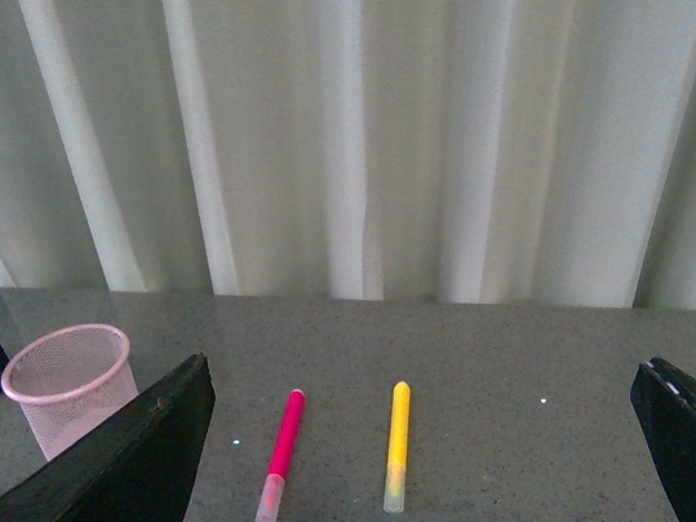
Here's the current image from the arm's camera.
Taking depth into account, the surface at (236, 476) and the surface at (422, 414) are 17.1 cm apart.
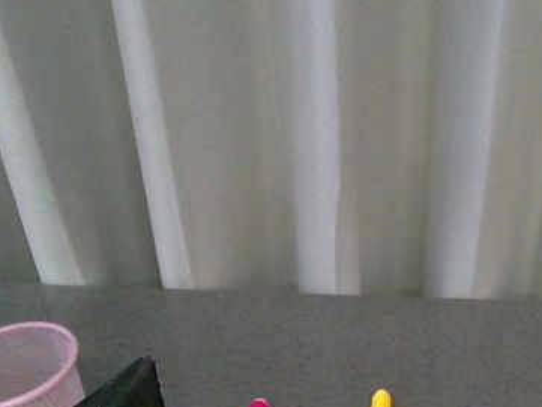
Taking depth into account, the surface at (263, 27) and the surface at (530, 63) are 24.9 cm apart.
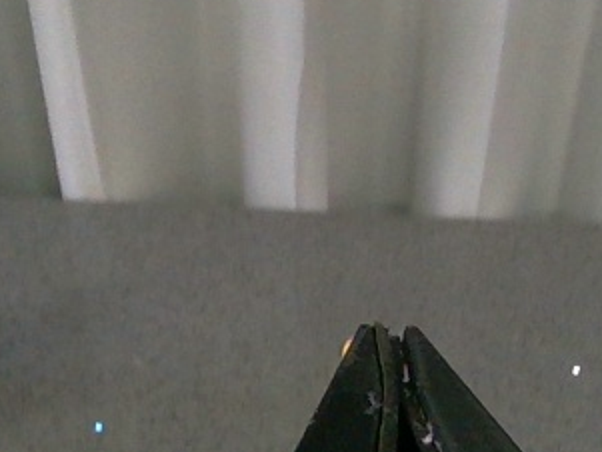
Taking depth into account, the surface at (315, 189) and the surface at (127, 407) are 26.1 cm apart.
